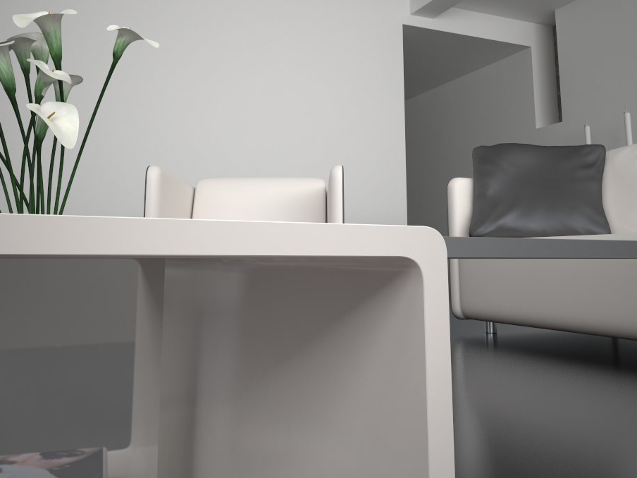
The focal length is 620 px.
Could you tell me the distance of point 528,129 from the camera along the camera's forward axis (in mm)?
5697

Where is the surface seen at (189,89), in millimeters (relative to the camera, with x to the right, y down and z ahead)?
(-918, -1057, 4289)

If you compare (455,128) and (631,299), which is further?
(455,128)

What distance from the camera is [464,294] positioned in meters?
2.64

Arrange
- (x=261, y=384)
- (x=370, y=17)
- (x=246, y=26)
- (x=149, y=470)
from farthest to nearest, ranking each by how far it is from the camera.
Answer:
(x=370, y=17) > (x=246, y=26) > (x=149, y=470) > (x=261, y=384)

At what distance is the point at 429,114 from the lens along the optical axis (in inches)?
281

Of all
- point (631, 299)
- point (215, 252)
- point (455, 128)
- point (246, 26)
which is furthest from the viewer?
point (455, 128)

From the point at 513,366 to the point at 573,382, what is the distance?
236 millimetres

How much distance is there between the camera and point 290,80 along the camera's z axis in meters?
4.61

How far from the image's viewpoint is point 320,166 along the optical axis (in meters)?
4.70

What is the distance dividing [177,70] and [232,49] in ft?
1.48

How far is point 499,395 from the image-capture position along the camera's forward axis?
145cm

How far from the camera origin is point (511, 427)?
1.18 meters

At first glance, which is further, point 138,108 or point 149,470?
point 138,108

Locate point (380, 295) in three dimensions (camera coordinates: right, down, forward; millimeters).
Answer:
(35, 31, 357)

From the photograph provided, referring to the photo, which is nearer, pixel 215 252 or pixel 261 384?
pixel 215 252

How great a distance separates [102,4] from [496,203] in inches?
119

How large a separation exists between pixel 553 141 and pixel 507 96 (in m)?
0.77

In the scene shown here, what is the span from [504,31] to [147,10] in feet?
10.6

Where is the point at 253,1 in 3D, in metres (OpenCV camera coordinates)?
(-0.49, -1.79, 4.51)

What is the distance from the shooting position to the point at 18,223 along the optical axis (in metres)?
0.24

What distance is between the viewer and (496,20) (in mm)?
5479

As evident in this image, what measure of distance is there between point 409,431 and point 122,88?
4.16 m
